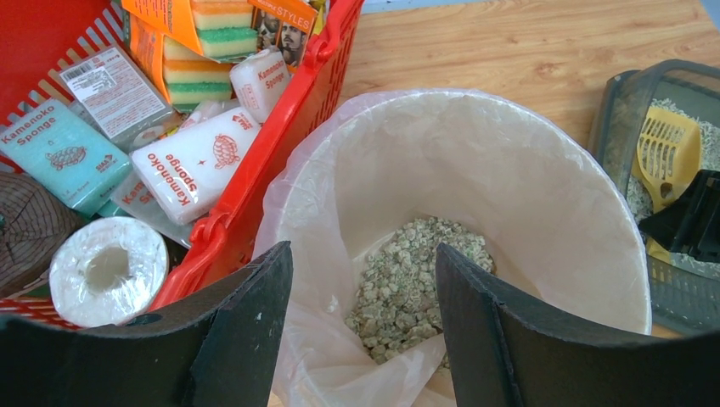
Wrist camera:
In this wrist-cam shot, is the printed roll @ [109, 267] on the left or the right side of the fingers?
left
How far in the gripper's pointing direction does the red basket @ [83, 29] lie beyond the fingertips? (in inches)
about 12.6in
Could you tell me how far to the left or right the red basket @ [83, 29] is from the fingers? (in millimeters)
left 310mm
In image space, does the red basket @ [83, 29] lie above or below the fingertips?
above
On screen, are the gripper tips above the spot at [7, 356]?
yes
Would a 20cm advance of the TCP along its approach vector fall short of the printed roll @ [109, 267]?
no
